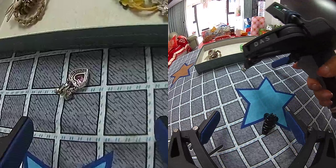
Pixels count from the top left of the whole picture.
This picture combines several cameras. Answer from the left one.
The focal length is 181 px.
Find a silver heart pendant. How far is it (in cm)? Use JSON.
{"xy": [75, 81], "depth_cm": 16.3}
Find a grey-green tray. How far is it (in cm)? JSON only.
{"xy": [104, 40], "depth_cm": 15.8}
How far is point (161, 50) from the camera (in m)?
0.153
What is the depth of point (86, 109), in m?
0.153
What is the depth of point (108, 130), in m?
0.138
